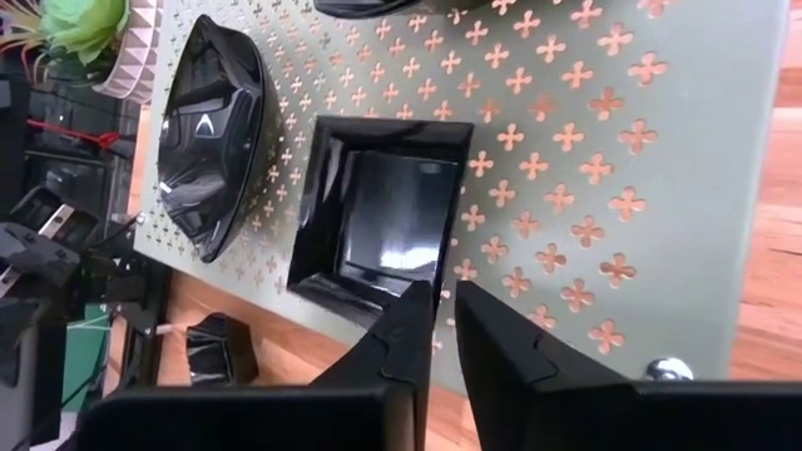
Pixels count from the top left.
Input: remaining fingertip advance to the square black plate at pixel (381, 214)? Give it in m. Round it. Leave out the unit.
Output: 0.04
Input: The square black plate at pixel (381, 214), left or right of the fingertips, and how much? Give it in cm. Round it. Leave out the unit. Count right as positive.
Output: -2
